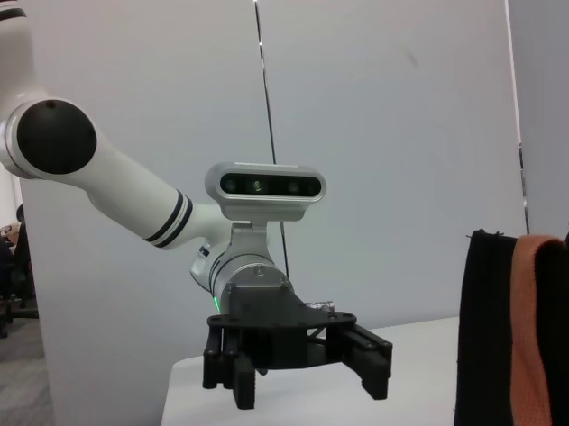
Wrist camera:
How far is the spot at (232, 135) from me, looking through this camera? 34.6 in
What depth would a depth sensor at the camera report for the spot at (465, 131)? 36.2 in
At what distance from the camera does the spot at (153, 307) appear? 34.6 in
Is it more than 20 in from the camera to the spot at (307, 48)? Yes
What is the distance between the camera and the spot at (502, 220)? 36.9 in
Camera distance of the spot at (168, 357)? 35.0 in
